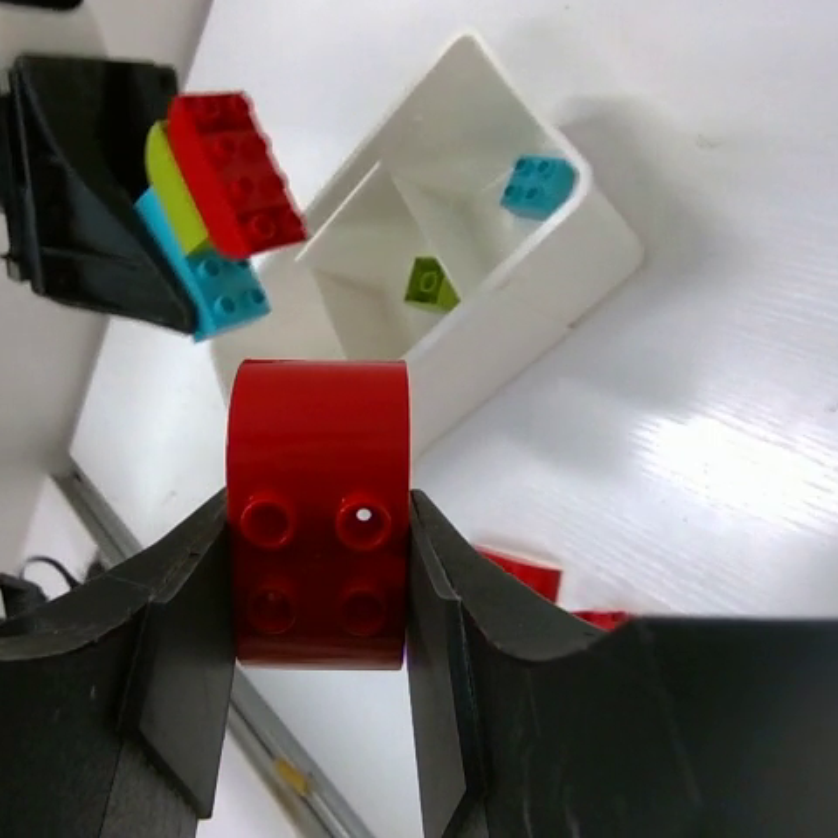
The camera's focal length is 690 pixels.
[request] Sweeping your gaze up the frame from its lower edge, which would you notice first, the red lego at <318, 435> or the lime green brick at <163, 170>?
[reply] the red lego
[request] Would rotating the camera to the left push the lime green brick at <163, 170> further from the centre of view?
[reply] no
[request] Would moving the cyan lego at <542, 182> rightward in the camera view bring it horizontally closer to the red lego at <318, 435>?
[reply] no
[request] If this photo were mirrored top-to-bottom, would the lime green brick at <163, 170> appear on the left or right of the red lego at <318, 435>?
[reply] left
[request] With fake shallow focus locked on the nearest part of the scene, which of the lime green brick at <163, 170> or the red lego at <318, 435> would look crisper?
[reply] the red lego
